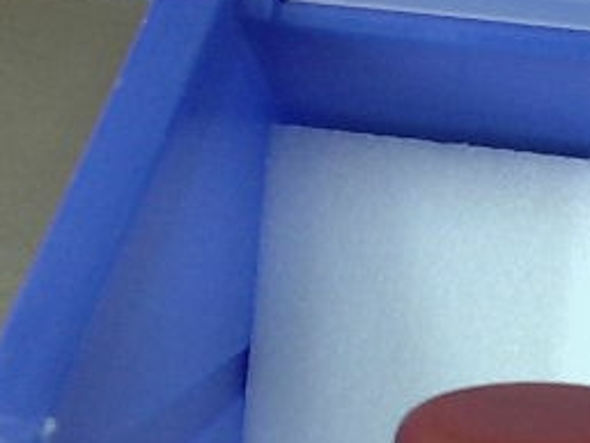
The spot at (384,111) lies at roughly 0.23 m from the camera.
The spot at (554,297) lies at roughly 0.24 m from the camera.
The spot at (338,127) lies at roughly 0.24 m from the camera.
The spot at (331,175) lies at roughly 0.24 m from the camera.
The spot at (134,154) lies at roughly 0.18 m from the camera.
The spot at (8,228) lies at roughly 0.29 m from the camera.
